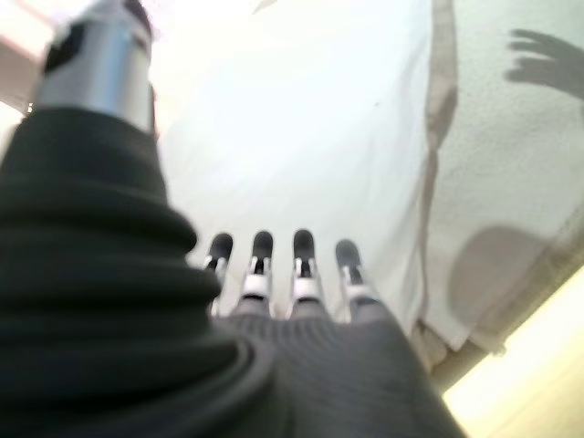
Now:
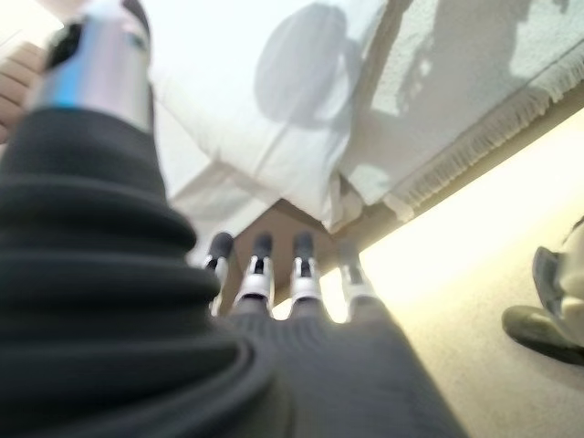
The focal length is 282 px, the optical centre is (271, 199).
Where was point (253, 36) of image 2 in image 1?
[290, 187]
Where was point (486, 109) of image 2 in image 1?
[555, 231]
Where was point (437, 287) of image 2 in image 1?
[552, 420]
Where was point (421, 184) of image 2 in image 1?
[506, 314]
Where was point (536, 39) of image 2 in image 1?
[581, 158]
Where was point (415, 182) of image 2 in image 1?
[500, 312]
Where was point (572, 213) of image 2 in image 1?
out of view
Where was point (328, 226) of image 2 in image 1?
hidden
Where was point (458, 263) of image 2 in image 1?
[566, 384]
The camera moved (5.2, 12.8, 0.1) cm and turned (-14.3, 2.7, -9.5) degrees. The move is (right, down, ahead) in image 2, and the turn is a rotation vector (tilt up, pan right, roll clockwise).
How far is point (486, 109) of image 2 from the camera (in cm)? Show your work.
Same point in image 1: (555, 231)
Lens distortion: too large to triangulate
Depth by eye ≈ 40.0 cm
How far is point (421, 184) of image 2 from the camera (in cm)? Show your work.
Same point in image 1: (506, 314)
Lens distortion: too large to triangulate
Depth by eye ≈ 44.9 cm
